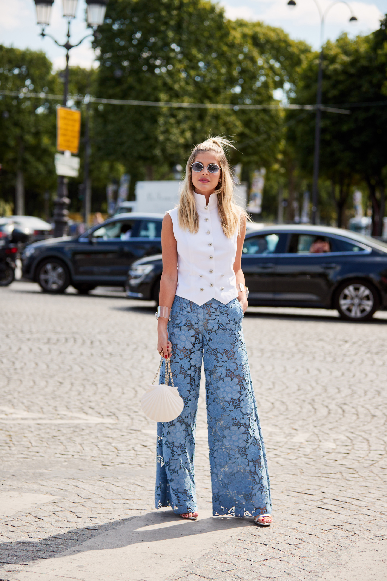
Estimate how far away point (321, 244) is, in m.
11.98
